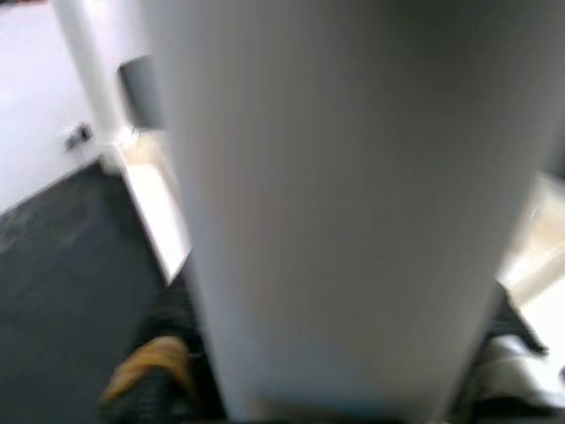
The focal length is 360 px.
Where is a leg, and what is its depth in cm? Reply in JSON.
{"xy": [343, 204], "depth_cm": 4.2}
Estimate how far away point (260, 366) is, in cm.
6.0
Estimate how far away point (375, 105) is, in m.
0.037
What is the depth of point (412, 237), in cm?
4.4
